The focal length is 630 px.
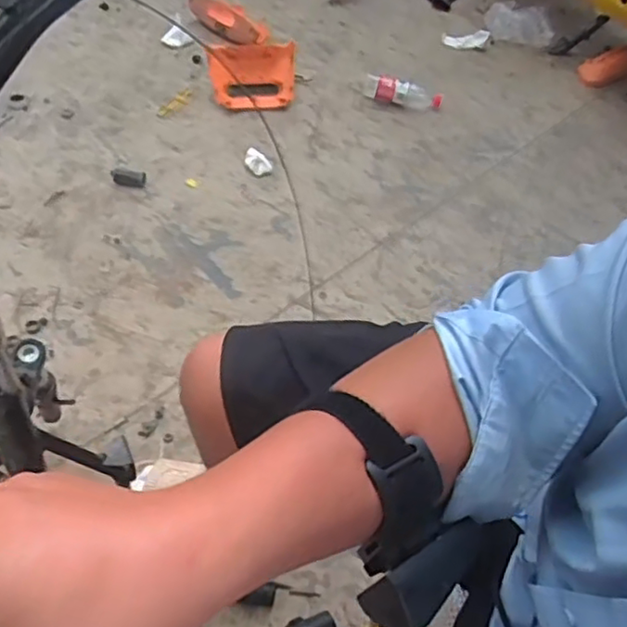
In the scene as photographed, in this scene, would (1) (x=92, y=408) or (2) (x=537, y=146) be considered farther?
(2) (x=537, y=146)

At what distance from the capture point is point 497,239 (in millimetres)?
1473

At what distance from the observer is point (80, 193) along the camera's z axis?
1503mm

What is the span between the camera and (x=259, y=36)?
1.930 m

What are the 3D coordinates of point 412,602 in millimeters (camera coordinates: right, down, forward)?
(46, 135, 297)

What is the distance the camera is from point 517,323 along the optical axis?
328 millimetres

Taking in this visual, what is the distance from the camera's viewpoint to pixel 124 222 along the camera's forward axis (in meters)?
1.478

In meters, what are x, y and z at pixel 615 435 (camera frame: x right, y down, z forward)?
(0.139, 0.056, 0.293)

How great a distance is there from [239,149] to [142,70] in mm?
462

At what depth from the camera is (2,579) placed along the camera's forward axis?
20.9 cm

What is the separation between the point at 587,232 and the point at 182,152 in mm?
1025

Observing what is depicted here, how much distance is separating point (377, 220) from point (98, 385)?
0.752 meters

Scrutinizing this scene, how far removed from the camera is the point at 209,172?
159.6 centimetres

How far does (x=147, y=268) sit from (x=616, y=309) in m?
1.231

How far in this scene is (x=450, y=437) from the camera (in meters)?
0.323

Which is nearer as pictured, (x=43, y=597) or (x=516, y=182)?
(x=43, y=597)

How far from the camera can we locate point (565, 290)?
316mm

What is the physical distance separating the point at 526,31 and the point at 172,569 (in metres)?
2.400

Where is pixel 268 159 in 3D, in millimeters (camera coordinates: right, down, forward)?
(-116, -398, 1637)

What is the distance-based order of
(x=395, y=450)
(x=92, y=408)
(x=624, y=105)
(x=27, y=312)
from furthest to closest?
(x=624, y=105) → (x=27, y=312) → (x=92, y=408) → (x=395, y=450)

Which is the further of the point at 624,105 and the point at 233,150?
the point at 624,105

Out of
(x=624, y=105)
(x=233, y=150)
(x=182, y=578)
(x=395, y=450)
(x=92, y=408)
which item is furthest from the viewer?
(x=624, y=105)

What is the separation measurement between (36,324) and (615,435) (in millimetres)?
1208
